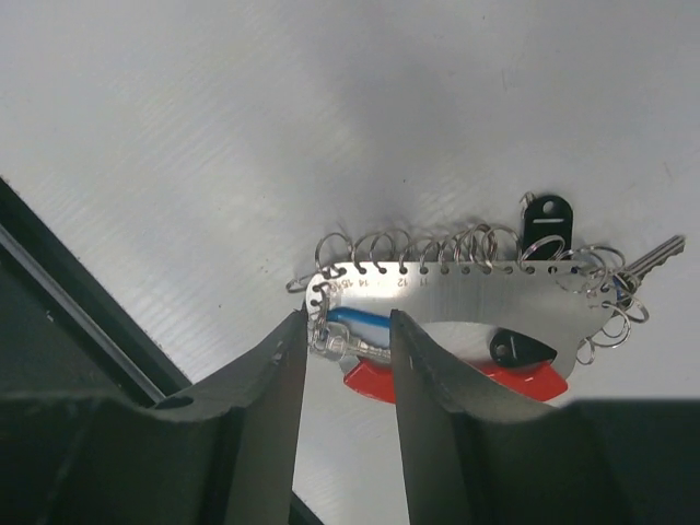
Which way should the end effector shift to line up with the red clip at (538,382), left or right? Hmm, right.
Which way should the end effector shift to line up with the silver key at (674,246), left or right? Hmm, right.
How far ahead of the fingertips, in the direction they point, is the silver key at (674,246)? That'd be 2.2 in.
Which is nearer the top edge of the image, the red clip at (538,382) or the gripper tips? The gripper tips are closer to the top edge than the red clip at (538,382).
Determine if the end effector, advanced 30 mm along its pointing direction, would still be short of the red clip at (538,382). No.
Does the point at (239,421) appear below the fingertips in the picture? Yes.
